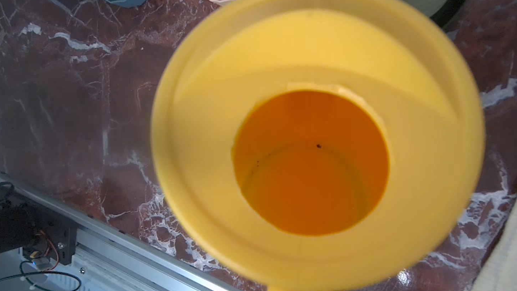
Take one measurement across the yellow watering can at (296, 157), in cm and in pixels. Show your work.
Physical size ≈ 8.8 cm
Endpoints: (210, 253), (424, 16)
Apparent size = √((424 - 210)² + (253 - 16)²) = 319 px
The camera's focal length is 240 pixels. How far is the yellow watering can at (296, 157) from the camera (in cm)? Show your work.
Depth = focal length × physical size / apparent size = 240 × 8.8 / 319 = 6.6 cm
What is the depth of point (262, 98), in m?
0.070
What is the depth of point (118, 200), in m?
0.351
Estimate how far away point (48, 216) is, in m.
0.390
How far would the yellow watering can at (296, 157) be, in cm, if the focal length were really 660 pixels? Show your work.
Depth = focal length × physical size / apparent size = 660 × 8.8 / 319 = 18.2 cm
